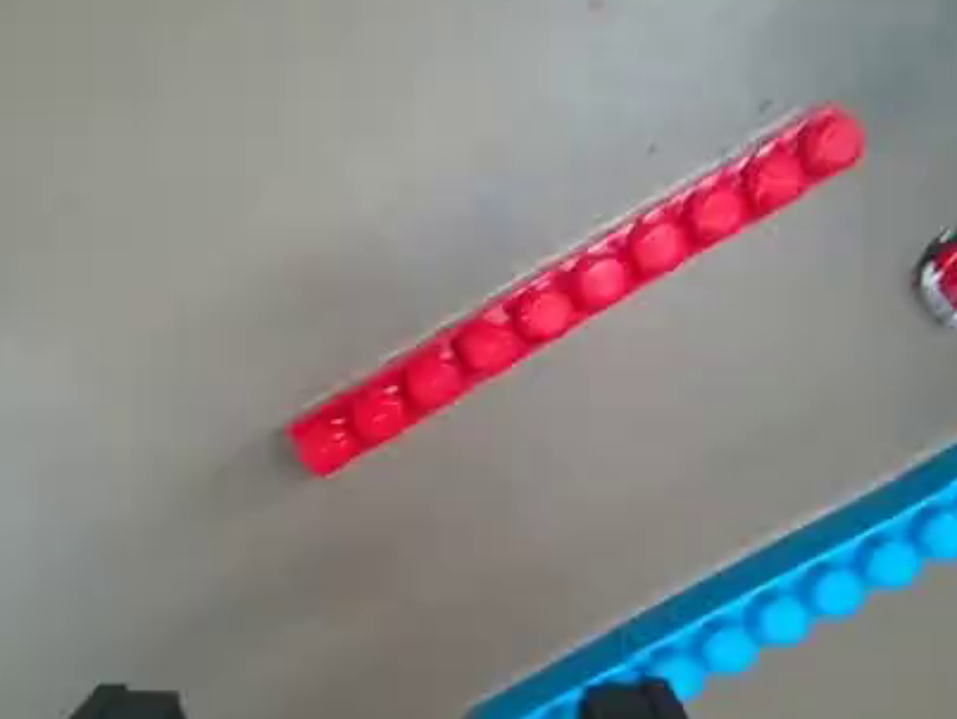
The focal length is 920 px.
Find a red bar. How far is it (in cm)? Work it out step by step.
Position in the image: (651, 244)
Edge pixels: (299, 453), (858, 121)
Span in pixels = sqrt((858 - 299)**2 + (453 - 121)**2) = 650 px
Real span ~ 30.5 cm
Distance = focal length * real span / span in pixels = 920 * 30.5 / 650 = 43.2 cm
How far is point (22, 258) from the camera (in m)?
0.48
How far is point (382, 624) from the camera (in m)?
0.52
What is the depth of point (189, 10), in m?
0.46
